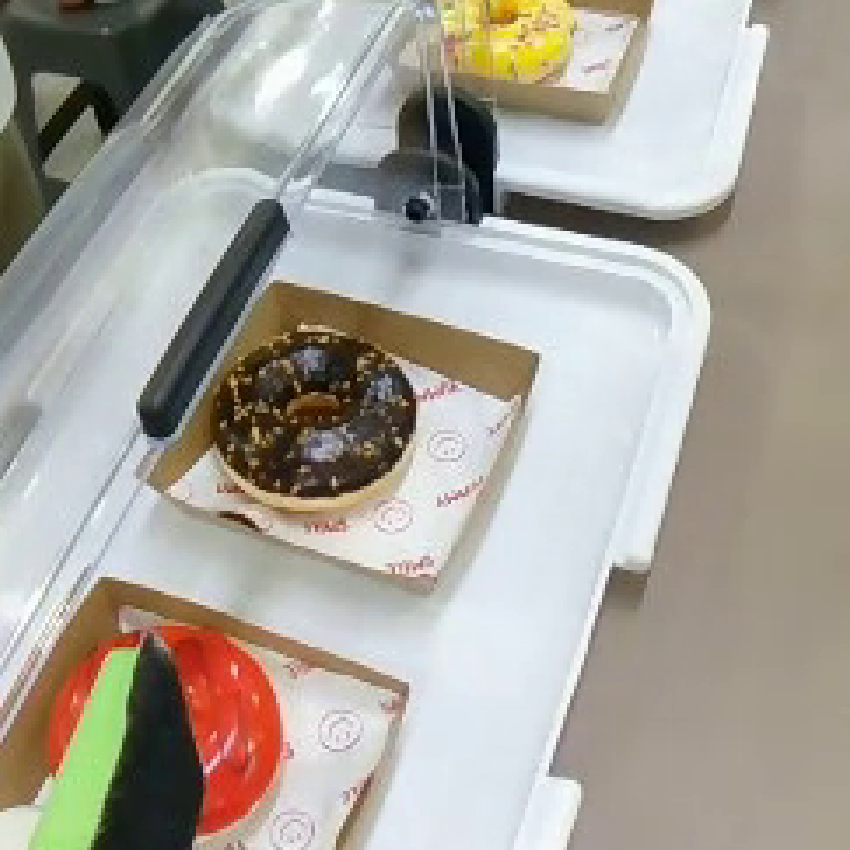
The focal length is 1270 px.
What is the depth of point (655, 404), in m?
0.571
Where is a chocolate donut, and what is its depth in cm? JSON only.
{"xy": [316, 414], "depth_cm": 56.2}
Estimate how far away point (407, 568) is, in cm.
53.0
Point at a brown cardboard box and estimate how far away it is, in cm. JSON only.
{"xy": [501, 369], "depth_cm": 59.0}
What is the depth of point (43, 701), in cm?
48.1
